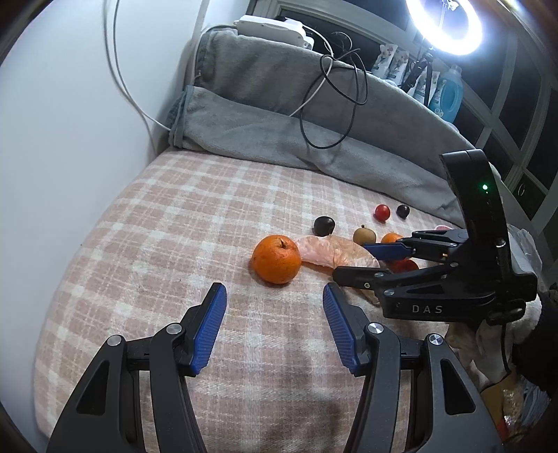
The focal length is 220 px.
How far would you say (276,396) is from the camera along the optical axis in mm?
109

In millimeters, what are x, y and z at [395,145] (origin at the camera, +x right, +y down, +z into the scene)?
(242, -170, 353)

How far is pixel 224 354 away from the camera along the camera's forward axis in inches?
4.83

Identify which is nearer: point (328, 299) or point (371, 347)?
point (371, 347)

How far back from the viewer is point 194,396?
0.096 m

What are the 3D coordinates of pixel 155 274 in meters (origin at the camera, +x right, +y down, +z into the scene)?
(-0.096, 0.035, 0.150)

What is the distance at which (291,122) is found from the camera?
32.5 centimetres

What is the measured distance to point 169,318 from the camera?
130mm

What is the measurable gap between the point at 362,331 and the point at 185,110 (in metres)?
0.337

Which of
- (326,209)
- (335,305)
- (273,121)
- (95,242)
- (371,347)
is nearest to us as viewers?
(371,347)

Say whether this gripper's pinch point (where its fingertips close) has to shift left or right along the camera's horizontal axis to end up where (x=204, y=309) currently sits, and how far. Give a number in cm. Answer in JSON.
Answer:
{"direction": "left", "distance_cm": 3.3}

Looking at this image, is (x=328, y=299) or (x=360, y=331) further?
(x=328, y=299)

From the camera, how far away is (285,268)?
16.2cm

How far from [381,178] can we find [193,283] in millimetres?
346

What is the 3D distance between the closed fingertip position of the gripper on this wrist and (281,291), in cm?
4.3

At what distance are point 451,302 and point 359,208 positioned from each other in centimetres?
23.1

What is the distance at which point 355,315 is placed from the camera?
8.5 cm

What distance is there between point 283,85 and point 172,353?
0.378 meters

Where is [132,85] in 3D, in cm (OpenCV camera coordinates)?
(-16.6, -16.9, 16.3)

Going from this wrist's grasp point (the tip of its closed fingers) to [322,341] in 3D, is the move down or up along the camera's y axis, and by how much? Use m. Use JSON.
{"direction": "down", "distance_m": 0.051}

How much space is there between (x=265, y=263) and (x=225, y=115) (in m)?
0.258

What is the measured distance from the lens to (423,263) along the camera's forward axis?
250 millimetres

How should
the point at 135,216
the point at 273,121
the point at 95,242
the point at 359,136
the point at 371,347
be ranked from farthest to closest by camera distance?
the point at 359,136, the point at 273,121, the point at 135,216, the point at 95,242, the point at 371,347

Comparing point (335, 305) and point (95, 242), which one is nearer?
point (335, 305)

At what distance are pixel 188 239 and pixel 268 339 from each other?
0.366 ft

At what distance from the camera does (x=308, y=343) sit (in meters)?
0.143

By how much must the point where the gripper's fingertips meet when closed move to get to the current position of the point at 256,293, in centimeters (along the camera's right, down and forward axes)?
(-1.4, 1.5, 3.4)
